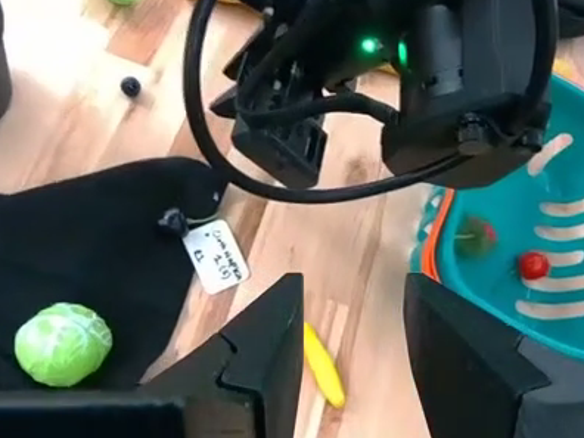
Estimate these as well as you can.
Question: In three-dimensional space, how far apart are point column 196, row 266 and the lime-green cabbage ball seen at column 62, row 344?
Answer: 0.105 metres

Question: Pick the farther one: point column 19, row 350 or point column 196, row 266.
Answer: point column 196, row 266

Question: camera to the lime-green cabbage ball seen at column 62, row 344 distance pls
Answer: 0.288 metres

